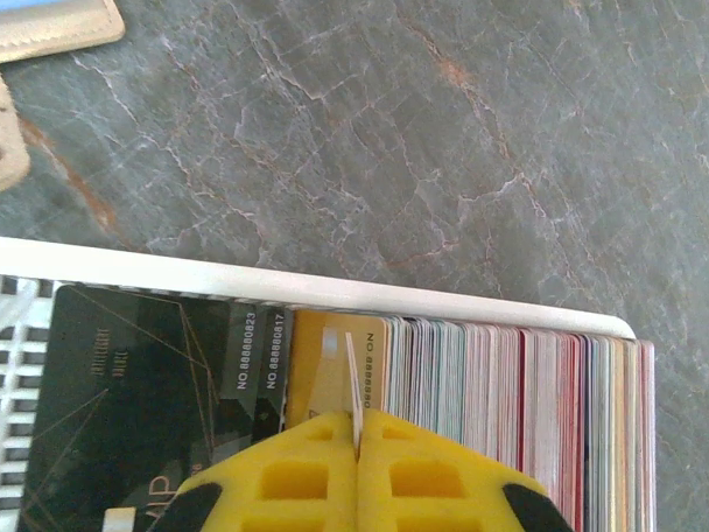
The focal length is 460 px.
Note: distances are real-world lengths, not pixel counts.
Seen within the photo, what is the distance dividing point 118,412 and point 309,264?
8.5 centimetres

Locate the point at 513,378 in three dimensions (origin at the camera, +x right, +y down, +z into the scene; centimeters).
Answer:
(5.4, 3.8, 15.4)

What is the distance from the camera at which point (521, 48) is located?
241 millimetres

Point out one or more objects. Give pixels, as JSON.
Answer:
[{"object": "edge-on card", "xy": [352, 372]}]

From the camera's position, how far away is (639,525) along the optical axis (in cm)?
17.6

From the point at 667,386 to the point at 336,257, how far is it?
0.760ft

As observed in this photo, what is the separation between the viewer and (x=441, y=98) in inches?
8.55

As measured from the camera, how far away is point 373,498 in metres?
0.061

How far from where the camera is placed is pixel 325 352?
0.147m

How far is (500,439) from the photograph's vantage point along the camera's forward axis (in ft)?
0.492

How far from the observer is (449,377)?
143 mm

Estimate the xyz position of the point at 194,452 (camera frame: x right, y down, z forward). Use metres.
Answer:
(-0.054, 0.063, 0.155)

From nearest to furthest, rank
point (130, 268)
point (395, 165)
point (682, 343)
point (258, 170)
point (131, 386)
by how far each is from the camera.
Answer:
point (130, 268) → point (131, 386) → point (258, 170) → point (395, 165) → point (682, 343)

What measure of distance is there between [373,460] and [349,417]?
0.017 meters

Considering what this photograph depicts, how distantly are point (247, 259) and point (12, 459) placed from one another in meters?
0.096

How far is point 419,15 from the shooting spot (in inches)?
8.44

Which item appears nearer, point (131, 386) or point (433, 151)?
point (131, 386)
